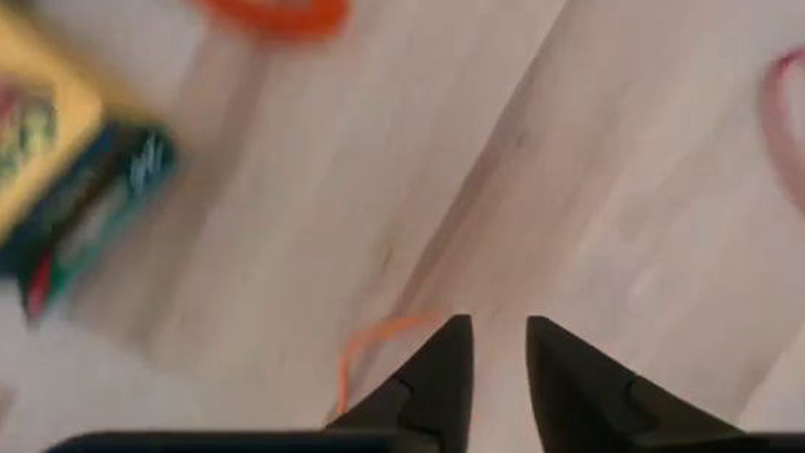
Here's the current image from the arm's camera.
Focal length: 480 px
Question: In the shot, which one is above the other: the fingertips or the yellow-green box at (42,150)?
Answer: the yellow-green box at (42,150)

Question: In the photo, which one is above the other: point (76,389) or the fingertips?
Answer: the fingertips

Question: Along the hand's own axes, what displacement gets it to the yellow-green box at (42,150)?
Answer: left: 11.7 centimetres, then up: 4.0 centimetres, then forward: 2.7 centimetres

